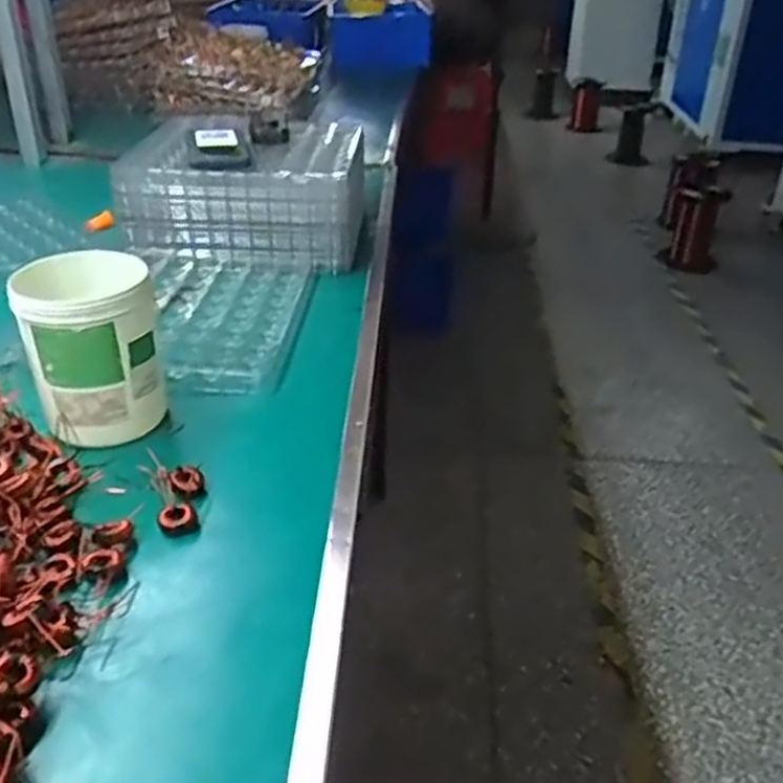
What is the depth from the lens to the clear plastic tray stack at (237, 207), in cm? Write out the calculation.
Edge pixels: (110, 187), (364, 194)
Actual span parallel to the image plane ~ 33.9 cm
Span in pixels = sqrt((364 - 110)**2 + (194 - 187)**2) = 254 px
Focal length ~ 800 px
Distance = focal length * actual span / span in pixels = 800 * 33.9 / 254 = 106.8 cm
